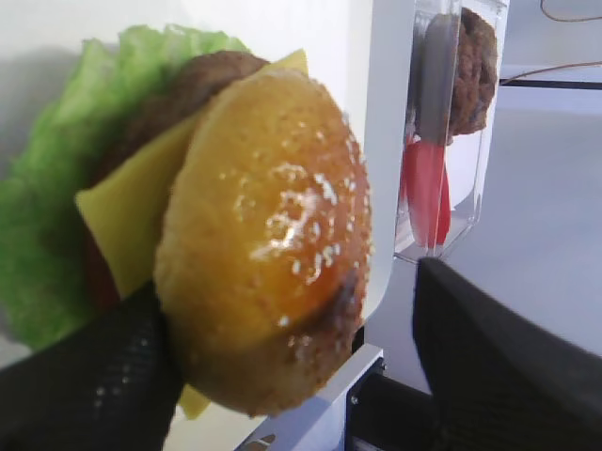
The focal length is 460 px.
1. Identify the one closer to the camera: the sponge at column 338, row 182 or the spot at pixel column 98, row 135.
not in view
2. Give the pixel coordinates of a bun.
column 268, row 236
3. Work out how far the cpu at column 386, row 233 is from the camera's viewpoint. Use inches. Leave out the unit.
not found
